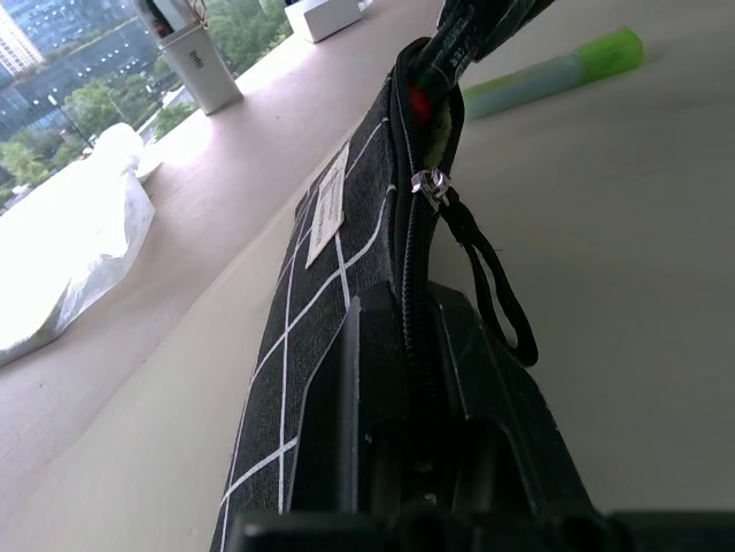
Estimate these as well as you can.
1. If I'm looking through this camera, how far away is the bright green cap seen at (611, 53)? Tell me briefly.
24.6 centimeters from the camera.
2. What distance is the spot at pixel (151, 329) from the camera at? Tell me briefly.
26.8 centimeters from the camera.
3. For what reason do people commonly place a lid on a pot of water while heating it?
A lid retains heat, so the water comes to the boil more quickly.
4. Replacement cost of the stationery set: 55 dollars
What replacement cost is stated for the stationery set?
The stated replacement cost of the stationery set is 55 dollars.
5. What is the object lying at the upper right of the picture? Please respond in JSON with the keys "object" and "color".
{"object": "marker pen", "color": "green"}
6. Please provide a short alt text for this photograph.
A black gripper is positioned over a dark zippered pouch with a white grid pattern on a pale surface.
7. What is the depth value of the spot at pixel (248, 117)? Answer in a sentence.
The camera is 52.9 centimeters from the spot at pixel (248, 117).
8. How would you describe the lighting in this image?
Dim foreground, with overexposed daylight at left
